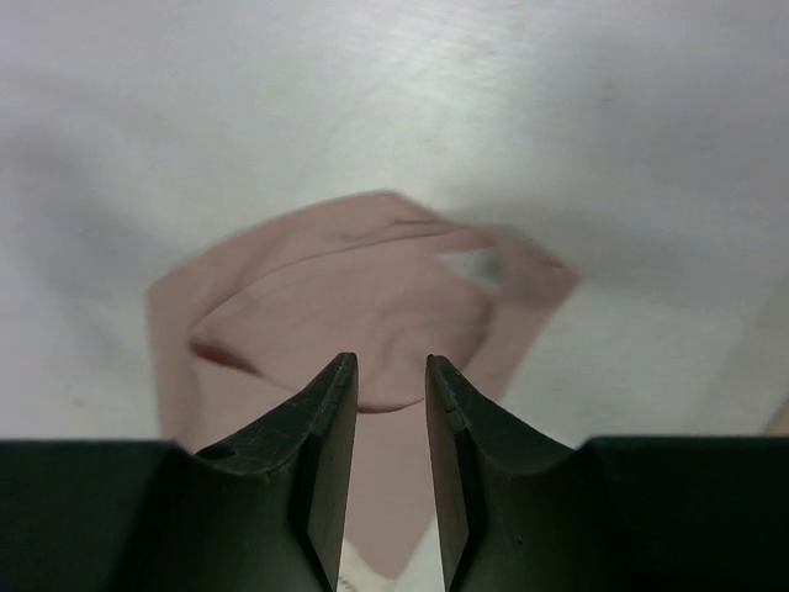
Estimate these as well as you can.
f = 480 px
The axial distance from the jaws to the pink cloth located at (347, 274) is 3.0 in.
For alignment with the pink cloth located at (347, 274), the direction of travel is left.
